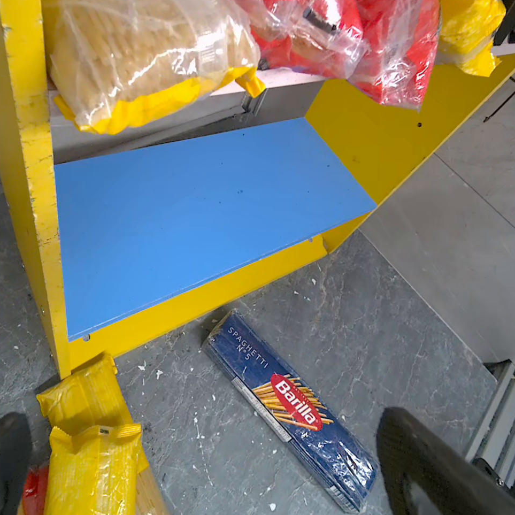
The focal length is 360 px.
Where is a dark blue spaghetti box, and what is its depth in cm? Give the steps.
Location: (283, 399)
Opposite edges: (273, 430), (314, 393)
Span in pixels = √((314 − 273)² + (430 − 393)²) = 55 px
Physical span ≈ 7.2 cm
Distance = focal length × physical span ÷ span in pixels = 360 × 7.2 ÷ 55 = 47.1 cm
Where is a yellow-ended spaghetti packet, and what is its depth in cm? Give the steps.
Location: (90, 493)
Opposite edges: (47, 492), (135, 497)
Span in pixels = √((135 − 47)² + (497 − 492)²) = 88 px
Physical span ≈ 8.2 cm
Distance = focal length × physical span ÷ span in pixels = 360 × 8.2 ÷ 88 = 33.5 cm
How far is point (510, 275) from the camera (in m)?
0.621
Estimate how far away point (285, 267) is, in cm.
63.0
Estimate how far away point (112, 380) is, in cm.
43.7
